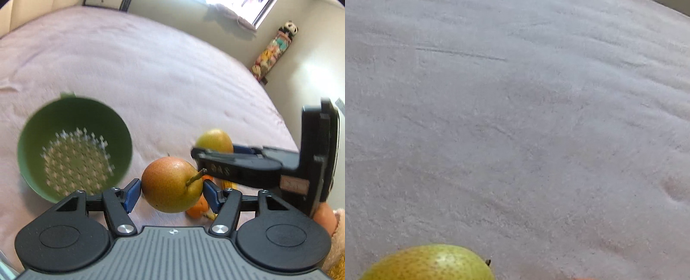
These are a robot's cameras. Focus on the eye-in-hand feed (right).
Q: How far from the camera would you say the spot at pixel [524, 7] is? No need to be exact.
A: 886 mm
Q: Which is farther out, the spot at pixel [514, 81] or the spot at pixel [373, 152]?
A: the spot at pixel [514, 81]
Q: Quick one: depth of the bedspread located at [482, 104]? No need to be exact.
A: 510 mm
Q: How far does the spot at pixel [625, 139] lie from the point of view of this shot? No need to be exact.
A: 523 mm
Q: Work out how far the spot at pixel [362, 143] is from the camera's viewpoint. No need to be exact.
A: 403 mm
